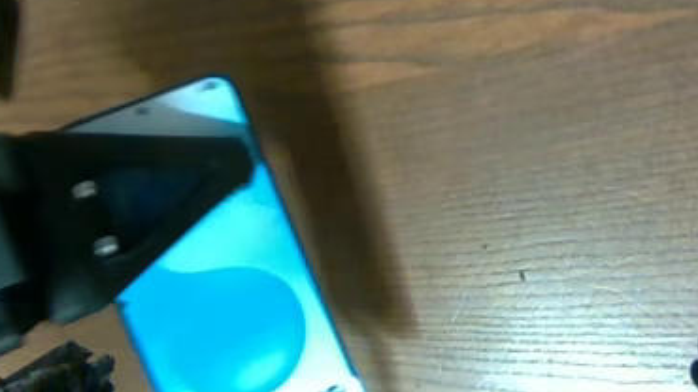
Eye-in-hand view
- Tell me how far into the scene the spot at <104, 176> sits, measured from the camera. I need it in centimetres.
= 22.0
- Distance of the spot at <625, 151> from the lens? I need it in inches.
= 9.3
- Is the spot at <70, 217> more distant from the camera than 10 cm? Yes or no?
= Yes.
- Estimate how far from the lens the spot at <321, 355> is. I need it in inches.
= 10.0
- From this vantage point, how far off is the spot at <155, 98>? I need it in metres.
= 0.244
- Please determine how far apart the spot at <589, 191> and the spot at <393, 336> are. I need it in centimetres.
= 11.7
